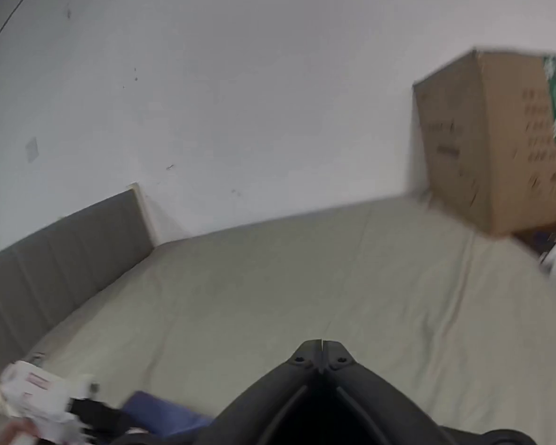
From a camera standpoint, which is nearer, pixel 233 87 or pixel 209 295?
pixel 209 295

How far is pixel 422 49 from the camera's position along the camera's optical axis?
36.77 inches

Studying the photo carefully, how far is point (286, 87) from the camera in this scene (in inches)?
44.74

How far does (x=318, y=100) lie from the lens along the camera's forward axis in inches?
44.35

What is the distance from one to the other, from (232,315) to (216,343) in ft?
0.32

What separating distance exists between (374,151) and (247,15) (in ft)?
3.00

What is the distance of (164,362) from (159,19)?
1.59 m

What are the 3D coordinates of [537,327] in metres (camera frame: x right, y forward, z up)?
(0.413, 0.269, -0.172)

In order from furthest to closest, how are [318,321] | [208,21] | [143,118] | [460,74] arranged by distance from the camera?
[143,118] → [208,21] → [460,74] → [318,321]

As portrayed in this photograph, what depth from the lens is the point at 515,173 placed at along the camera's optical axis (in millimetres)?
499

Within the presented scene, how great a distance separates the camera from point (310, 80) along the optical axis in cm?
110.1

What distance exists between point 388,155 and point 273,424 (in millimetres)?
1241

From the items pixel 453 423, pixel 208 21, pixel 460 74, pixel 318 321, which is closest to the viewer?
pixel 453 423

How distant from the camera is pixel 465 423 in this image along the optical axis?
20.6cm

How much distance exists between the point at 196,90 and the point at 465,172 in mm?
1239

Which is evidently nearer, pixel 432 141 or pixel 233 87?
pixel 432 141

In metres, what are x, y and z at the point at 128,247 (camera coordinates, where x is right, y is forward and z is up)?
(-0.792, 1.284, -0.123)

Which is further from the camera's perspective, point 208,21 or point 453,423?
point 208,21

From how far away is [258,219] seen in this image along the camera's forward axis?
4.494 feet

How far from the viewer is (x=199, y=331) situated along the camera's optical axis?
0.57m

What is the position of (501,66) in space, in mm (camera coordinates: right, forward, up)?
(524, 421, 396)

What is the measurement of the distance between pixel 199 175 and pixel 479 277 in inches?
50.74

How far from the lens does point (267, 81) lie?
1142 millimetres
